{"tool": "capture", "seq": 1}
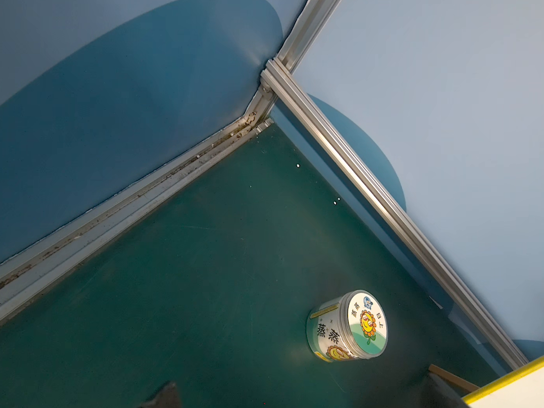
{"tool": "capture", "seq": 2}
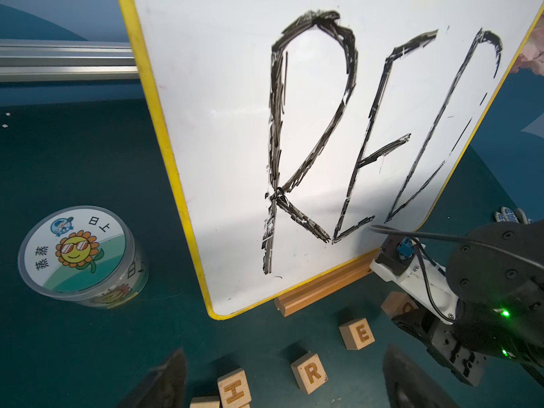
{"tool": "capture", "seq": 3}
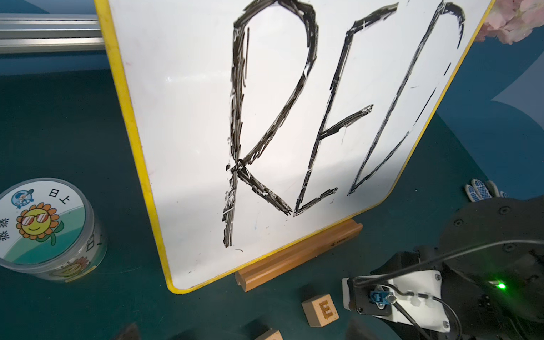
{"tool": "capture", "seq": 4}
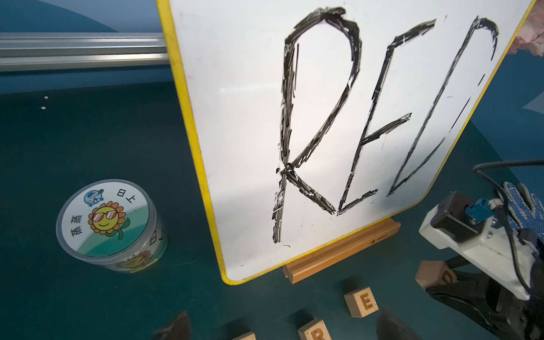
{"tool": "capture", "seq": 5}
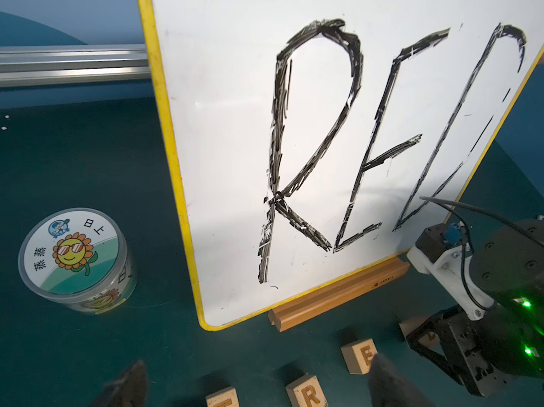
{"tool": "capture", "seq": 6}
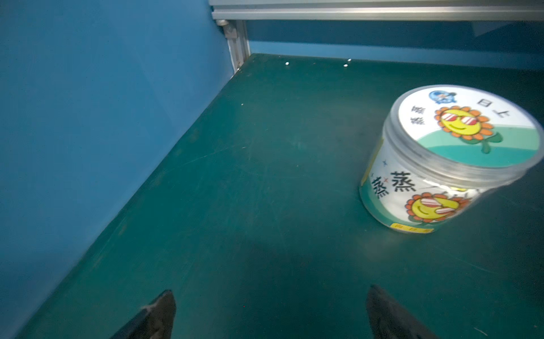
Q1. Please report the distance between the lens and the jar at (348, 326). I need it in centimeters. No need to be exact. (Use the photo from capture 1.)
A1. Close to 30 centimetres.

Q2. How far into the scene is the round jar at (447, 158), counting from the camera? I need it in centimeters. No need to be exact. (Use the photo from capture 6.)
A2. Somewhere near 11 centimetres.

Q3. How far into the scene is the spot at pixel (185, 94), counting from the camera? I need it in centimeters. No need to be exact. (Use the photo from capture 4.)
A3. The spot at pixel (185, 94) sits about 13 centimetres away.

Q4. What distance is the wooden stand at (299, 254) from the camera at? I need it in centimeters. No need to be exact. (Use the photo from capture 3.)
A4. About 30 centimetres.

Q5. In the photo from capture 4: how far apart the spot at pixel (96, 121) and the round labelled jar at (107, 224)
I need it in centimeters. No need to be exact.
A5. Approximately 23 centimetres.

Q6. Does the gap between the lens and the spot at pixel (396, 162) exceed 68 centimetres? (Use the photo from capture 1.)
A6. no

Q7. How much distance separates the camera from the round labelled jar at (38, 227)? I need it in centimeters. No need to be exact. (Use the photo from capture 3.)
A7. The depth is 18 centimetres.

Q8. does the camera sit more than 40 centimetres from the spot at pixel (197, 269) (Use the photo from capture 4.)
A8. no

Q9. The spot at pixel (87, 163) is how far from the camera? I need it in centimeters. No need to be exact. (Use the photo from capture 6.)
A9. I'd estimate 23 centimetres.

